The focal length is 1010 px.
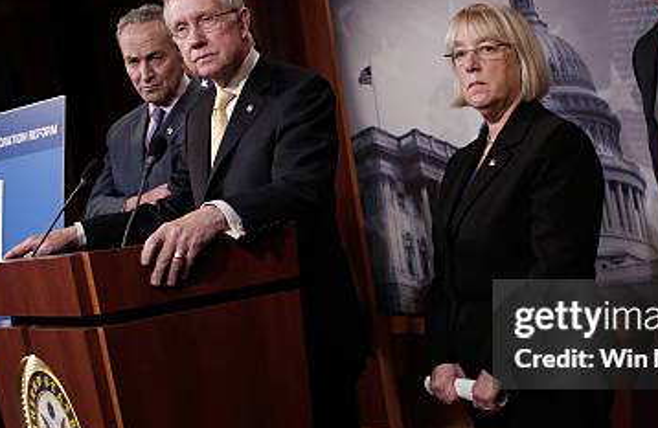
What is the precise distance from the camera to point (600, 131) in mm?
3240

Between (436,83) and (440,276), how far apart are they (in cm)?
163

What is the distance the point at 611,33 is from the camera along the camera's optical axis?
3.16 metres

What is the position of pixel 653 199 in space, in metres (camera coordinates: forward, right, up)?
(3.09, 1.01, 0.05)

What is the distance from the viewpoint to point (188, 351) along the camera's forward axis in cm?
164

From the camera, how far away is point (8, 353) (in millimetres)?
1881

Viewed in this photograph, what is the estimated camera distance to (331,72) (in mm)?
4448

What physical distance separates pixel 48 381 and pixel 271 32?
312 centimetres

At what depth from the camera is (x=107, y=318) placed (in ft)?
5.18

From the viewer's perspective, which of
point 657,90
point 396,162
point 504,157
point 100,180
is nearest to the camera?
point 657,90

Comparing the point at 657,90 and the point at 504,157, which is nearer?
the point at 657,90

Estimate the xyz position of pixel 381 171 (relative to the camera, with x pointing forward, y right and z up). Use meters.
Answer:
(4.17, 0.22, 0.18)

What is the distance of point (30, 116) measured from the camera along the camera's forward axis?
2758 mm

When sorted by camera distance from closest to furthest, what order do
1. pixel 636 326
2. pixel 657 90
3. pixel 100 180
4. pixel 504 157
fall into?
pixel 657 90 → pixel 504 157 → pixel 636 326 → pixel 100 180

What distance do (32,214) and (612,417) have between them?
2.03 meters

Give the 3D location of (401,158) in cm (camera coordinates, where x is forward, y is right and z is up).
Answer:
(406, 29, 22)

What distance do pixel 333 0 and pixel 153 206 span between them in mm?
2310

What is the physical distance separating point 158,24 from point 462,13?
1024 mm

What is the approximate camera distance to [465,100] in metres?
2.33

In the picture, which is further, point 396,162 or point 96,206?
point 396,162

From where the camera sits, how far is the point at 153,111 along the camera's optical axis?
297 cm

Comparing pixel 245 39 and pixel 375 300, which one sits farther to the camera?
pixel 375 300

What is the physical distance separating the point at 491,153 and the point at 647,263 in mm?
1144
